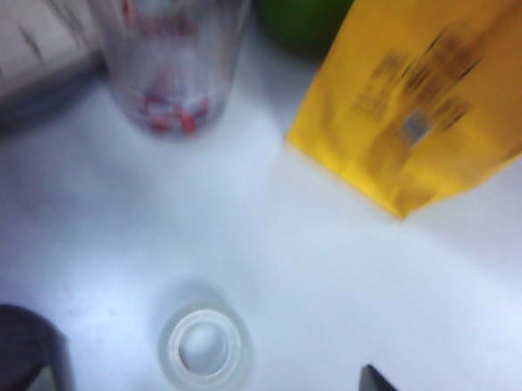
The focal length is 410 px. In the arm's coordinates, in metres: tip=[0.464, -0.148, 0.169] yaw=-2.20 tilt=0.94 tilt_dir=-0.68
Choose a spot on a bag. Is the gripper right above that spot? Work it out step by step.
Bag: at (415, 109)
Where the gripper would land: (204, 384)
Offset right in the picture ≈ 0.090 m
Offset up in the picture ≈ 0.119 m
Picture right, in the arm's axes = (cos(yaw), sin(yaw)) = (cos(-2.20), sin(-2.20)) = (-0.589, -0.808)
Picture up, in the arm's axes = (-sin(yaw), cos(yaw)) = (0.808, -0.589)
Move = offset right × picture right + offset up × picture up = 0.090 × (-0.589, -0.808) + 0.119 × (0.808, -0.589) = (0.043, -0.143) m
Goal = tip + move = (0.464, -0.148) + (0.043, -0.143) = (0.507, -0.291) m
Distance to move = √(0.043² + (-0.143)²) = 0.149 m
Lined up (within 0.02 m)? 0.149 ≥ 0.02, so no
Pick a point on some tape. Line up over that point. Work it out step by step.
Tape: at (206, 351)
Where the gripper would land: (204, 384)
Offset right in the picture ≈ 0.000 m
Offset up in the picture ≈ 0.016 m
Picture right, in the arm's axes = (cos(yaw), sin(yaw)) = (cos(-2.20), sin(-2.20)) = (-0.589, -0.808)
Picture up, in the arm's axes = (-sin(yaw), cos(yaw)) = (0.808, -0.589)
Move = offset right × picture right + offset up × picture up = 0.000 × (-0.589, -0.808) + 0.016 × (0.808, -0.589) = (0.013, -0.009) m
Goal = tip + move = (0.464, -0.148) + (0.013, -0.009) = (0.477, -0.157) m
Distance to move = √(0.013² + (-0.009)²) = 0.016 m
Lined up before moving (within 0.02 m)? 0.016 < 0.02, so yes
